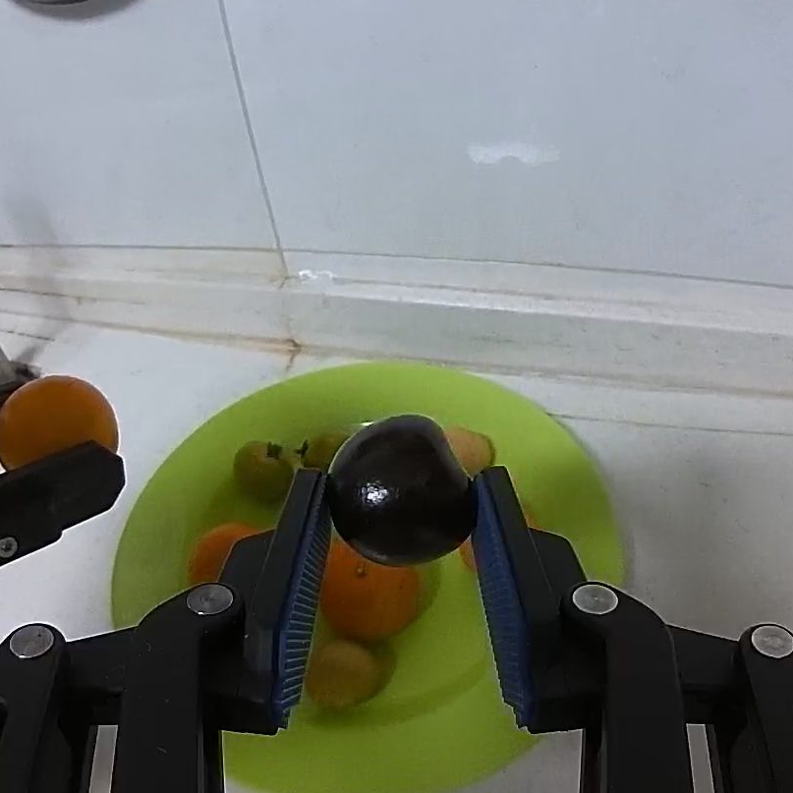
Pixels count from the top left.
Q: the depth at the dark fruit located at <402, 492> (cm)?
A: I'd estimate 10.4 cm.
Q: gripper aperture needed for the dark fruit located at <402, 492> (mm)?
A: roughly 26 mm
